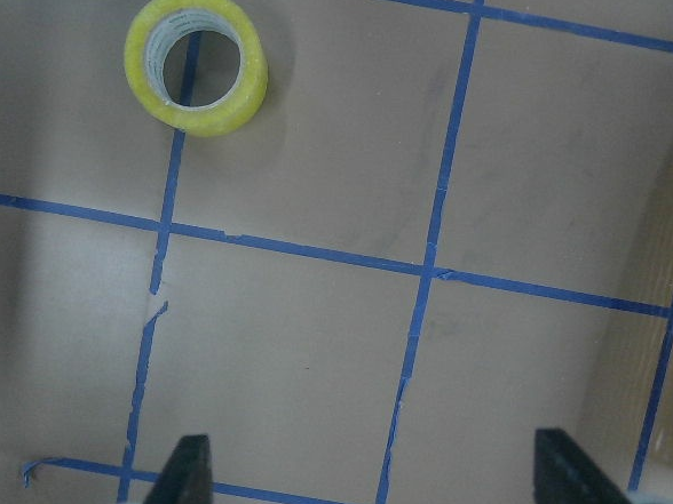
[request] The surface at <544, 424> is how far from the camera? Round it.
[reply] 20 inches
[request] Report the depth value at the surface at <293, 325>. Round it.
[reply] 19 inches
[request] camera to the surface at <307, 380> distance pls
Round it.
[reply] 19 inches
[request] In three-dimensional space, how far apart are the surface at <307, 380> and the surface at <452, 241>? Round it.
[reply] 7 inches
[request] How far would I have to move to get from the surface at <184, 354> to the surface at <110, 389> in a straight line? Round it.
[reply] 3 inches
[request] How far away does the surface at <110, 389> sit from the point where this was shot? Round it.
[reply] 19 inches
